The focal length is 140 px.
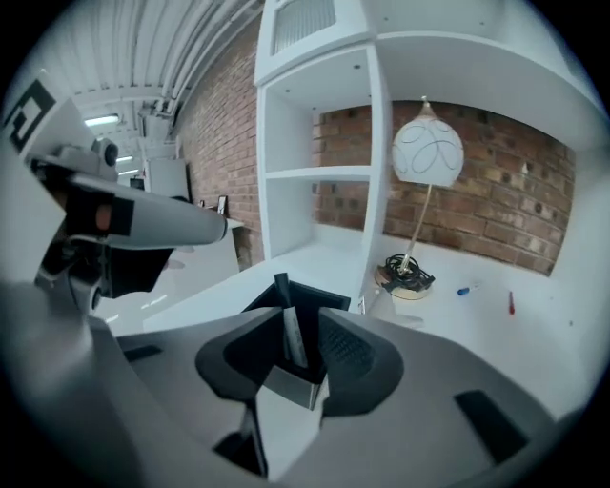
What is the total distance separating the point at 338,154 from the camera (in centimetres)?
50.6

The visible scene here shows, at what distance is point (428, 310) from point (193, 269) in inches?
43.74

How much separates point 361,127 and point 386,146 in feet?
1.038

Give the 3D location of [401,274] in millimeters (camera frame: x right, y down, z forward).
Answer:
(212, 76, 272)

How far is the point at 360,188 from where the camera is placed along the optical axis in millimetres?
499

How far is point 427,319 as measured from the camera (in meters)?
0.209

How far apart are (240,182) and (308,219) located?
69.5 cm

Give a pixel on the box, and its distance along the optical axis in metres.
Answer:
(334, 298), 0.139 metres

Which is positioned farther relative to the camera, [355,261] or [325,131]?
[325,131]

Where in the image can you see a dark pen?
(285, 328)

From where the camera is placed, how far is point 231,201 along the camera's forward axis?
109.8cm

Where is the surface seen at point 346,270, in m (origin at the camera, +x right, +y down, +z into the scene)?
(0.118, 0.086, 0.380)

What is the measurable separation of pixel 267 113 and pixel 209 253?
87.5cm

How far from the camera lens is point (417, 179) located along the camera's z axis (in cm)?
19.0

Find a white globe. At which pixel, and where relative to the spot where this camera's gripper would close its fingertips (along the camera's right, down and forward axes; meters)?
(425, 153), offset (0.190, -0.180, 0.052)

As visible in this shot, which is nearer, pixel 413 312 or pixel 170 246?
pixel 170 246

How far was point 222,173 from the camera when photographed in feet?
3.551

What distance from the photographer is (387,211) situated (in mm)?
466

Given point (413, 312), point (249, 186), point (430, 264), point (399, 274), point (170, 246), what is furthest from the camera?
point (249, 186)

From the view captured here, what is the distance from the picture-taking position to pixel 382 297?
0.764 feet
